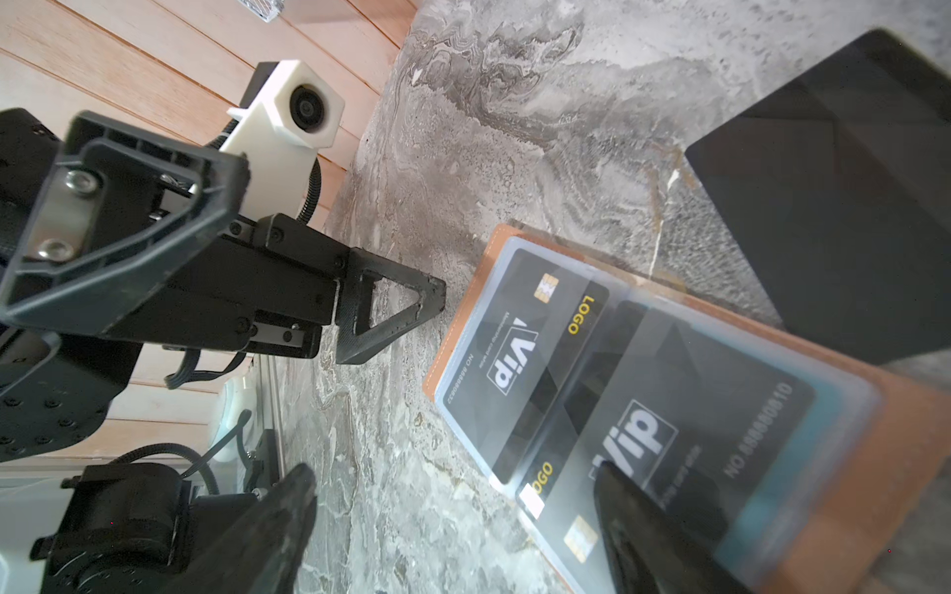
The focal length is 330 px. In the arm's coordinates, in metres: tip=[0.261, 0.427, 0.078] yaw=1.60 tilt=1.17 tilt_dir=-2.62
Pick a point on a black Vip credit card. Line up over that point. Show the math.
Black Vip credit card: at (546, 306)
Where the gripper would land: (550, 479)
Error right in the image ~ 0.010 m
Error up in the image ~ 0.064 m
Image right, in the arm's axes = (cos(yaw), sin(yaw)) = (cos(1.60), sin(1.60)) = (-0.029, 1.000)
Image up, in the arm's axes = (-sin(yaw), cos(yaw)) = (-1.000, -0.029)
Move = error right * image right + error up * image up = 0.010 * (-0.029, 1.000) + 0.064 * (-1.000, -0.029) = (-0.064, 0.008) m
Goal = tip + move = (0.261, 0.427) + (-0.064, 0.008) = (0.197, 0.435) m
Length of the move = sqrt((-0.064)**2 + 0.008**2) = 0.064 m
Lined up before the move (within 0.02 m)? 0.064 >= 0.02, so no
